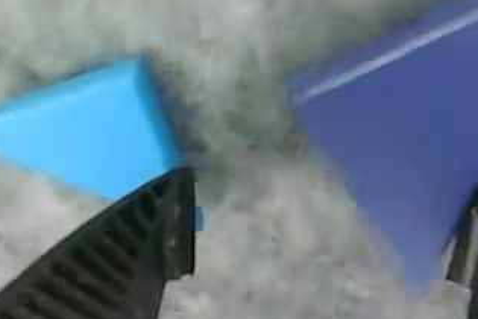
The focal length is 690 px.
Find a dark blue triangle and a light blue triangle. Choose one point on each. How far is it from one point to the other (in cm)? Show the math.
Dark blue triangle: pixel (440, 93), depth ≈ 11.0 cm
Light blue triangle: pixel (76, 128), depth ≈ 12.1 cm
Difference in the image plane ≈ 6.1 cm
Depth difference = 12.1 − 11.0 = 1.1 cm
Straight-line distance = √(difference in the image plane² + depth difference²) = √(6.1² + 1.1²) = 6.2 cm
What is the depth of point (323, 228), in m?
0.140
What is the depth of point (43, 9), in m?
0.120
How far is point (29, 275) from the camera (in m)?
0.096
